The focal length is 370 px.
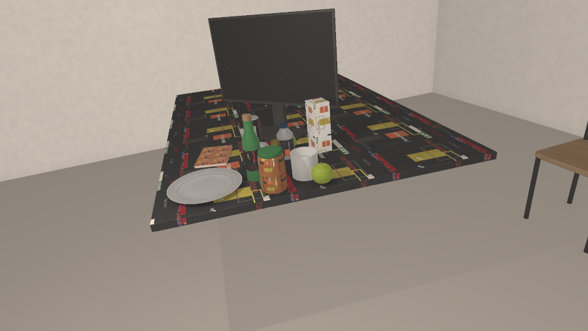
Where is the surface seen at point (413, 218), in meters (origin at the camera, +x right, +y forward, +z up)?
(0.806, 2.471, -0.357)

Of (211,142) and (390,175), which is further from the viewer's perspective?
(211,142)

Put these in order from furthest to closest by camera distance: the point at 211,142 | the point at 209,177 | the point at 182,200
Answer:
the point at 211,142
the point at 209,177
the point at 182,200

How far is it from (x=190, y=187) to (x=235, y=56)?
25.55 inches

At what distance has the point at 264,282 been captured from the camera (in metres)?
2.054

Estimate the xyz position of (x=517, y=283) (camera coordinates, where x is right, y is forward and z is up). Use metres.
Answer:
(1.146, 1.873, -0.604)

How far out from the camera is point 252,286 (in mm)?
2035

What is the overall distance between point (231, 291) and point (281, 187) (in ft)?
3.623

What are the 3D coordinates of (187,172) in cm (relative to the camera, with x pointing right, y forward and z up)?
(-40.5, 138.9, -2.6)

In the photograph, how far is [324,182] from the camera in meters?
1.184

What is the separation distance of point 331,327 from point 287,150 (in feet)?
3.022

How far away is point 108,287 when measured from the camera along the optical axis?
2145mm

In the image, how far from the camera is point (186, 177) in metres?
1.314

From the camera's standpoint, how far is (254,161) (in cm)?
123.3

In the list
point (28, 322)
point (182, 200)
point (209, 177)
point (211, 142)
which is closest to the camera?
point (182, 200)

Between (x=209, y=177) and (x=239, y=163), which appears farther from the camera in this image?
(x=239, y=163)

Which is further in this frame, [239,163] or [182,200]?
[239,163]

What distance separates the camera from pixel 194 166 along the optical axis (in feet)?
4.638

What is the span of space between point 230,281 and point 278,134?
1.098 metres

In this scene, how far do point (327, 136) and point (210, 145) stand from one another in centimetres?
54.3

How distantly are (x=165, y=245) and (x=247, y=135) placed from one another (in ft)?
5.195

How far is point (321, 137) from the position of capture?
55.31 inches

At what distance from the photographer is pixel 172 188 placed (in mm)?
1244
